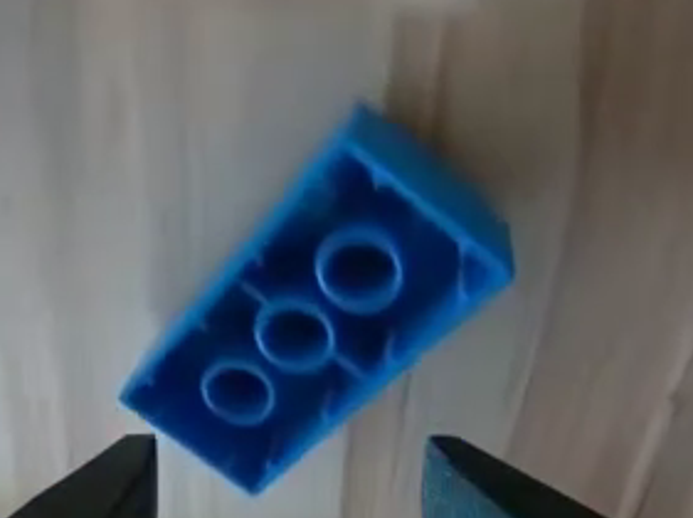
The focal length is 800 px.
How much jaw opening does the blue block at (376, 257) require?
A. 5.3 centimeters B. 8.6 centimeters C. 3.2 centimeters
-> C.
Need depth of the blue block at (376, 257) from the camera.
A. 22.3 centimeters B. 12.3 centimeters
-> B.
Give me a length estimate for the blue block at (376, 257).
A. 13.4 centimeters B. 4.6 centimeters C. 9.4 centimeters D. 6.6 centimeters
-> D.
